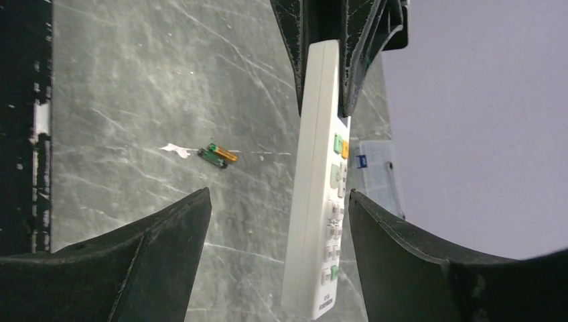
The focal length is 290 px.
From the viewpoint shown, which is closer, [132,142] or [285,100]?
[132,142]

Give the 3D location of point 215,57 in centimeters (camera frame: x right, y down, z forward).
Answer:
(-10.6, -14.6, 41.6)

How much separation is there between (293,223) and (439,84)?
68.8 cm

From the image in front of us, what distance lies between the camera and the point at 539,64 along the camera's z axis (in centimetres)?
56.4

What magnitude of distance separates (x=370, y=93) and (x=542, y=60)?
0.34m

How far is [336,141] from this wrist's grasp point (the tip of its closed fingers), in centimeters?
4.2

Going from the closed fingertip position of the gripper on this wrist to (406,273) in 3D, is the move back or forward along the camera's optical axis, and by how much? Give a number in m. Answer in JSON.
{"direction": "back", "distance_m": 0.074}

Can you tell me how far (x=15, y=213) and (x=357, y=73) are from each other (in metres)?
0.30

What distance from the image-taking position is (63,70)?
0.29m

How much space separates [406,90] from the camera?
0.75 metres

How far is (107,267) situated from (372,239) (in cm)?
8.2

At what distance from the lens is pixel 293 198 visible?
0.15 metres

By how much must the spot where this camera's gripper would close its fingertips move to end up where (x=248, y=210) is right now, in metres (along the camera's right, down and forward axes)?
(-0.053, 0.055, 0.268)

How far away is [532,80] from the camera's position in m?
0.57

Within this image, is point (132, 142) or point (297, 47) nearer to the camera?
point (297, 47)

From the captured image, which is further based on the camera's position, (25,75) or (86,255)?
(25,75)

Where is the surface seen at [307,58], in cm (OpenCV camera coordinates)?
(1.1, -5.8, 16.9)

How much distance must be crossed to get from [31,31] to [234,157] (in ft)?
0.81

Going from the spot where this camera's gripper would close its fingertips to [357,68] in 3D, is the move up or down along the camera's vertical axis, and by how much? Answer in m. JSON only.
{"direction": "up", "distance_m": 0.070}

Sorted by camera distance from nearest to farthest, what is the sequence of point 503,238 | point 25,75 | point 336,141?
point 336,141 < point 25,75 < point 503,238

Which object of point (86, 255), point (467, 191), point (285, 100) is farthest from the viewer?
point (467, 191)

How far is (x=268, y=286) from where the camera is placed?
42.2 centimetres

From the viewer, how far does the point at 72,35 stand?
29.7cm

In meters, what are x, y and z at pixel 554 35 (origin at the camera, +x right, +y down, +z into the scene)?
(0.506, -0.237, 0.550)

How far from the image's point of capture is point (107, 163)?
0.30 m

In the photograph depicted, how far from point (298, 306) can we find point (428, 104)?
0.70 metres

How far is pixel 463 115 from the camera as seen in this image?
25.85 inches
